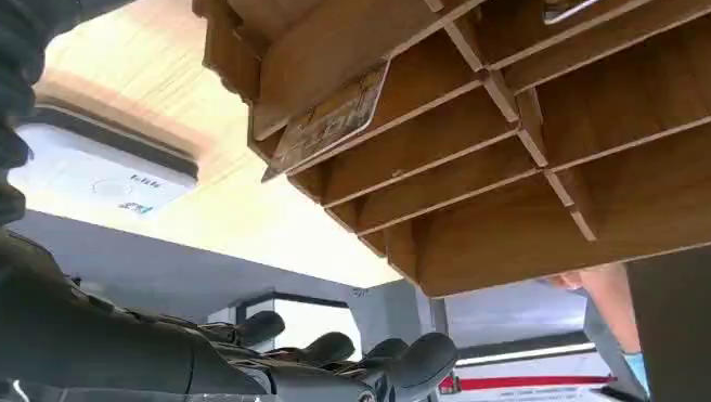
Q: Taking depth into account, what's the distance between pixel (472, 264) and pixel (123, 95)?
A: 24.5 centimetres
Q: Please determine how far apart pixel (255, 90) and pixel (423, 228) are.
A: 12.6 centimetres
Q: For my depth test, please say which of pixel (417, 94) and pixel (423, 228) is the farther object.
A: pixel (423, 228)
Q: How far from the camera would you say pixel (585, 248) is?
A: 21.8 centimetres
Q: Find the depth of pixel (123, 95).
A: 30.6 centimetres
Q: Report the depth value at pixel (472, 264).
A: 25.3 centimetres
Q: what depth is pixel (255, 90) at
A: 22.5 centimetres
